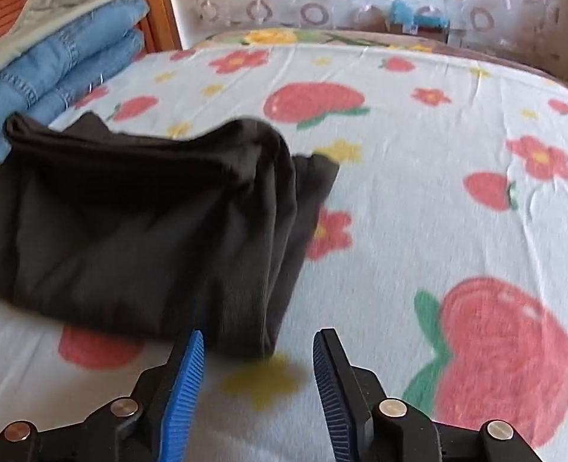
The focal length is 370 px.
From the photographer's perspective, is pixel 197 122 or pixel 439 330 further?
pixel 197 122

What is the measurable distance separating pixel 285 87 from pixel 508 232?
233mm

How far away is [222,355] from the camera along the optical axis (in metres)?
0.146

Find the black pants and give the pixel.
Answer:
(154,227)

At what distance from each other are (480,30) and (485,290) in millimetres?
1880

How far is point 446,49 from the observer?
3.656 ft

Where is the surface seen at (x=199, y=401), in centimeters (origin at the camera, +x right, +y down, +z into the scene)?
(-3.3, 6.7, 13.4)

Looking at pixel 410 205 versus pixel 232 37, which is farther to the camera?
pixel 232 37

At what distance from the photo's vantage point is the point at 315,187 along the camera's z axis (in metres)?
0.205

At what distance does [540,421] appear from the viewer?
0.110 m

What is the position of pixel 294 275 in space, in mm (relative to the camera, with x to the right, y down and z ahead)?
(5, 20, 168)

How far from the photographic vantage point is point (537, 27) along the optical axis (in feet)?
4.307

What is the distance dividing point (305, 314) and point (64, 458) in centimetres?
11.5

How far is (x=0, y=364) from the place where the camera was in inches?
5.72

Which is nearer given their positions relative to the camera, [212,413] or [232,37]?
[212,413]

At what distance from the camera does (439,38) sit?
1.461 m

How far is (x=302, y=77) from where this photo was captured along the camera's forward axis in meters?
0.342

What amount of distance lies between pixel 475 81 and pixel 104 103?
0.383 m
